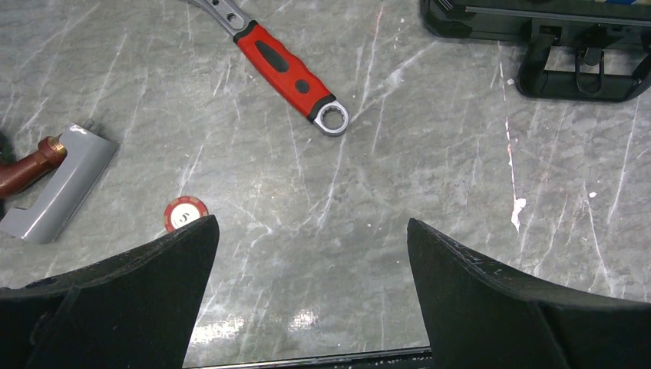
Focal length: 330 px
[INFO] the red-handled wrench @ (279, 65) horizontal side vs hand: left
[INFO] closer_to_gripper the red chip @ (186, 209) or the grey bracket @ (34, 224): red chip
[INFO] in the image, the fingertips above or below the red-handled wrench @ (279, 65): below
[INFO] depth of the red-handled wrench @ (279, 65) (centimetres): 30.7
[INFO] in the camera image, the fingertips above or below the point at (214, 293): above
